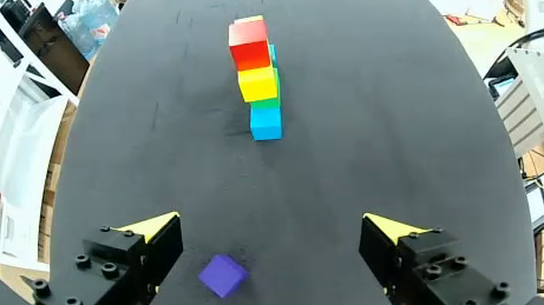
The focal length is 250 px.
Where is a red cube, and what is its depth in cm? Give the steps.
Pixel: (249, 38)
Endpoints: (230, 47), (266, 40)
Span in pixels = sqrt((266 - 230)^2 + (47 - 40)^2) = 37 px
True span: about 2.9 cm
Depth = focal length * true span / span in pixels = 250 * 2.9 / 37 = 19.6 cm
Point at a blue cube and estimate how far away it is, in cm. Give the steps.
Pixel: (264, 118)
Endpoints: (266, 107), (266, 139)
Span in pixels = 139 - 107 = 32 px
True span: about 3.4 cm
Depth = focal length * true span / span in pixels = 250 * 3.4 / 32 = 26.6 cm
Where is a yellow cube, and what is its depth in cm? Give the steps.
Pixel: (256, 83)
Endpoints: (240, 87), (275, 81)
Span in pixels = sqrt((275 - 240)^2 + (87 - 81)^2) = 36 px
True span: about 3.0 cm
Depth = focal length * true span / span in pixels = 250 * 3.0 / 36 = 20.8 cm
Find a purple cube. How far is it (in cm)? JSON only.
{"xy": [223, 273], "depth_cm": 18.8}
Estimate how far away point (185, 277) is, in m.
0.212
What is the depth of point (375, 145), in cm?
26.0
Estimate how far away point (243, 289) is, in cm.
20.3
